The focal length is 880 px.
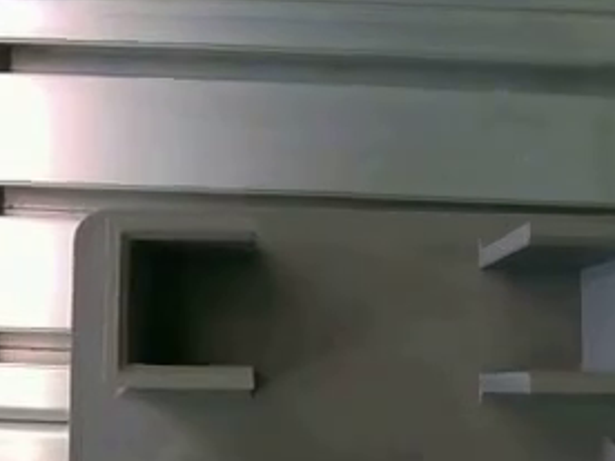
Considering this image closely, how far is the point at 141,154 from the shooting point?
24.2cm

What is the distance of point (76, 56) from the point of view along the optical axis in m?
0.25

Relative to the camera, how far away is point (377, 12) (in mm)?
254

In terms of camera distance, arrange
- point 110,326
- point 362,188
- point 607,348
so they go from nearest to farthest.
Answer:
point 110,326 → point 607,348 → point 362,188

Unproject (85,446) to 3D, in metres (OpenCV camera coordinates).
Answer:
(-0.058, 0.056, 0.222)

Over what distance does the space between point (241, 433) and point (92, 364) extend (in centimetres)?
4.3

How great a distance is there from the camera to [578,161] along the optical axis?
25.1 centimetres

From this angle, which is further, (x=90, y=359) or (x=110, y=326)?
(x=90, y=359)

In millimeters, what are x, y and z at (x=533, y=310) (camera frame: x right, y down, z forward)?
(60, 22, 238)

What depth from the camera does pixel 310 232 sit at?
0.776 feet

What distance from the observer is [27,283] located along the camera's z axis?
0.769 ft

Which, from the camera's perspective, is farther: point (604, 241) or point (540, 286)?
point (540, 286)

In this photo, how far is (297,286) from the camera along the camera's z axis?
0.23 metres

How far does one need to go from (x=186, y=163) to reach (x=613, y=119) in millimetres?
118

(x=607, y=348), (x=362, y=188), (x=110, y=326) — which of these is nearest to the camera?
(x=110, y=326)

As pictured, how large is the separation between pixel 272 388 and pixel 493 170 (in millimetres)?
85

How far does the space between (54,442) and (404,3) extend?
15.4 centimetres

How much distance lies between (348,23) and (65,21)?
3.07 inches

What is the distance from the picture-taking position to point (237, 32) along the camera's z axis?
0.25 m

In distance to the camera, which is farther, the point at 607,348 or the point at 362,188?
the point at 362,188

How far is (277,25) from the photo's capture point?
25.1cm

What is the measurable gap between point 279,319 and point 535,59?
102 millimetres

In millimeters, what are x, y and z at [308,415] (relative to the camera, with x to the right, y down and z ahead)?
(0, 49, 228)
